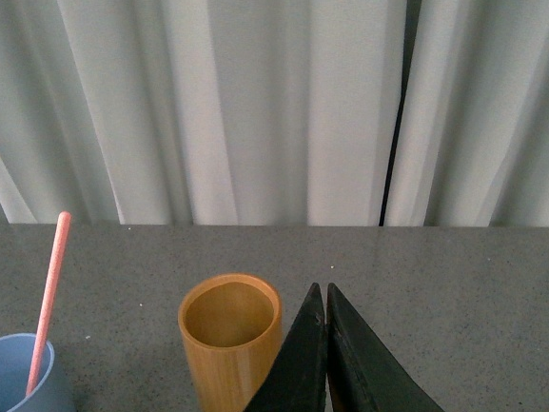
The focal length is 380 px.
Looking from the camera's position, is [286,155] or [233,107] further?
[286,155]

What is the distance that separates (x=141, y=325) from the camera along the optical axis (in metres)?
0.445

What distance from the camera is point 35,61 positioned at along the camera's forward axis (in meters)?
0.539

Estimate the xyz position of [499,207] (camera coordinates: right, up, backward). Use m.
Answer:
(0.381, -0.003, -0.628)

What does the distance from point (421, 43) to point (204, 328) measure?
0.417m

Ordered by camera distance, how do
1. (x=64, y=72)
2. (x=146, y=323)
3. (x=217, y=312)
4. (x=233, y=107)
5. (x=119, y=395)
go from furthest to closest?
(x=64, y=72), (x=233, y=107), (x=146, y=323), (x=119, y=395), (x=217, y=312)

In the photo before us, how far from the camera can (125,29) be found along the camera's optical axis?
1.578ft

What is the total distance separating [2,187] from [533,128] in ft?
2.719

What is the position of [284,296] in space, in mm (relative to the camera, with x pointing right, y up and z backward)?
(14, -115, -481)

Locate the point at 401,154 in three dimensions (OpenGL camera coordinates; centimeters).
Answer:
(18.8, 7.6, -55.5)

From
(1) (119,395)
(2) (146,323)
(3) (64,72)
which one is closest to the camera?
(1) (119,395)

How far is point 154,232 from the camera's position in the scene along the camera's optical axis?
605 mm

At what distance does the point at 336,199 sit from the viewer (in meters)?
0.592

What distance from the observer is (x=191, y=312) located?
303mm

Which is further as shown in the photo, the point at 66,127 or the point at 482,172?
the point at 66,127

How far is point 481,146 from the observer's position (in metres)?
0.543

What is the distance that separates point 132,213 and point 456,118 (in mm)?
522

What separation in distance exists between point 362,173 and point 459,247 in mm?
182

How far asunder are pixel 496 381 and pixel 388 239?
0.248 metres

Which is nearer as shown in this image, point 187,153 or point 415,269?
point 415,269

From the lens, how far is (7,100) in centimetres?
52.1

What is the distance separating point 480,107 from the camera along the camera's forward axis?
524mm

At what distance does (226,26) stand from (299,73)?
119mm
